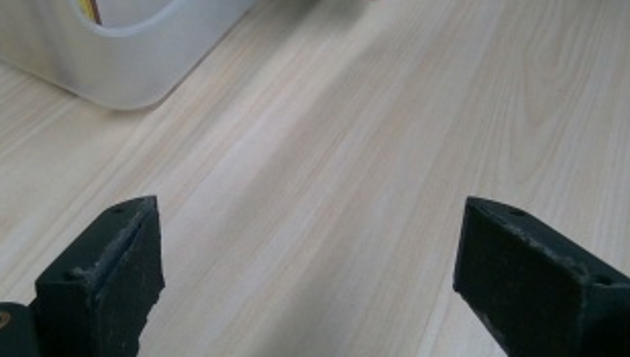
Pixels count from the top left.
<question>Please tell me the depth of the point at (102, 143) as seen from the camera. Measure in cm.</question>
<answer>~18.7cm.</answer>
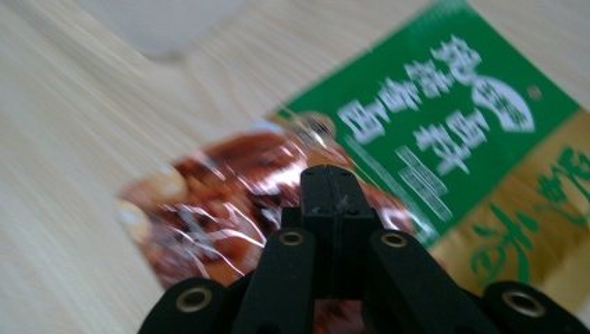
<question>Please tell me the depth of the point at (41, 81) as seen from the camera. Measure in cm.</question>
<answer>~16.8cm.</answer>
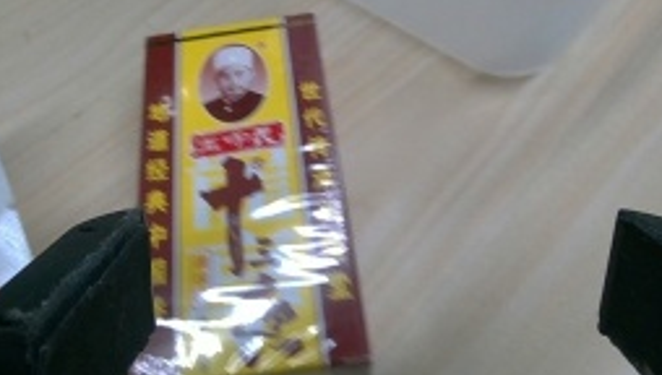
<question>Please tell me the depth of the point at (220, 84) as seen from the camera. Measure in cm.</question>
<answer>~18.0cm.</answer>
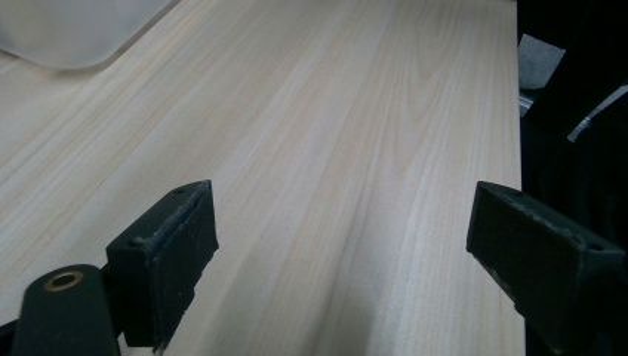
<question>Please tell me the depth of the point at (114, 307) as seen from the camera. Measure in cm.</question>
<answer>~6.2cm.</answer>
